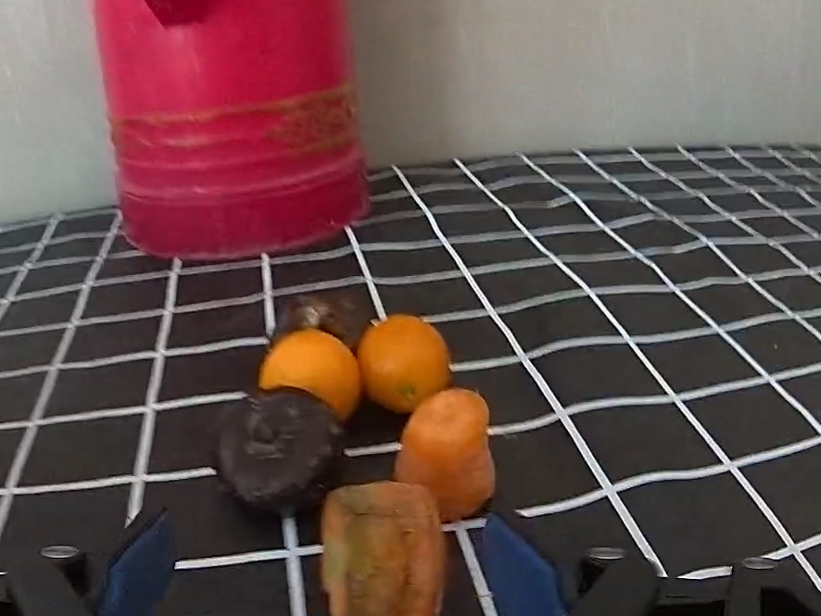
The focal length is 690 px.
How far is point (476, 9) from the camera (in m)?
0.432
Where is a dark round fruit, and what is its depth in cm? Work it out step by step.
Location: (278, 448)
Edge pixels: (268, 513), (289, 389)
Apparent size = sqrt((289 - 268)^2 + (513 - 389)^2) = 126 px
Physical size: about 3.5 cm
Distance from the camera = focal length * physical size / apparent size = 690 * 3.5 / 126 = 19.2 cm
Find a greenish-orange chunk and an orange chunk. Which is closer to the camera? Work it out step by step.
Greenish-orange chunk: at (383, 569), depth: about 14.1 cm
Orange chunk: at (446, 454), depth: about 17.2 cm
Comparison: 14.1 < 17.2
Answer: greenish-orange chunk
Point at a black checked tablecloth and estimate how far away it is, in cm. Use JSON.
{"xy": [701, 306], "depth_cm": 26.9}
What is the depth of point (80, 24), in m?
0.403
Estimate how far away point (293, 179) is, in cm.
33.9
